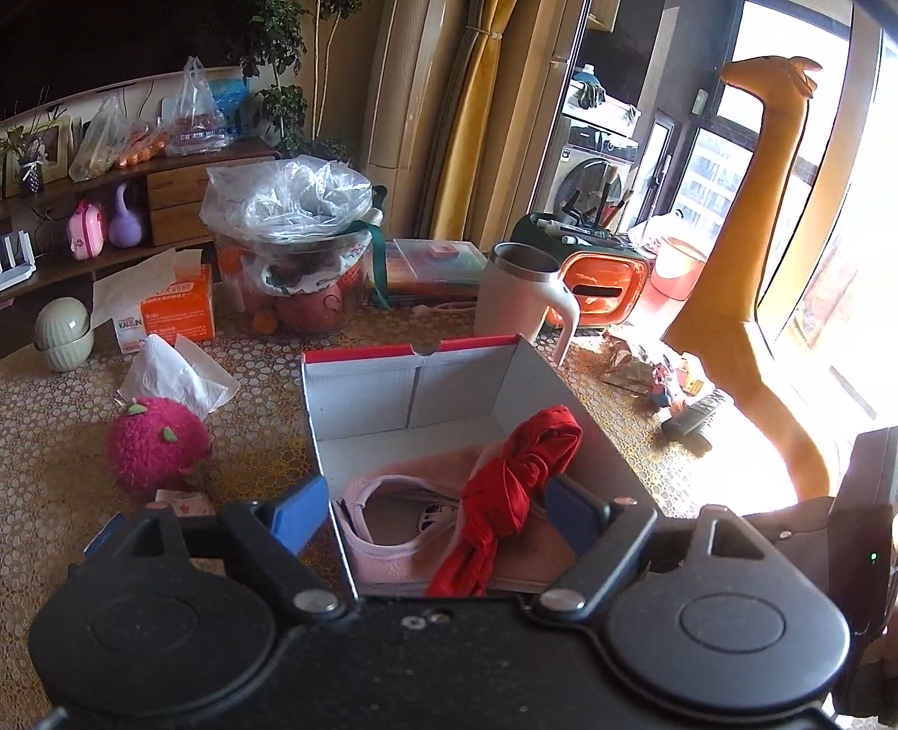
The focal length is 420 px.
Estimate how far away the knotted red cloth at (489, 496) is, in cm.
29.8
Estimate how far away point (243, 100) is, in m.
1.314
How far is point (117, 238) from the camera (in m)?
1.155
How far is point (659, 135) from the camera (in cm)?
201.4
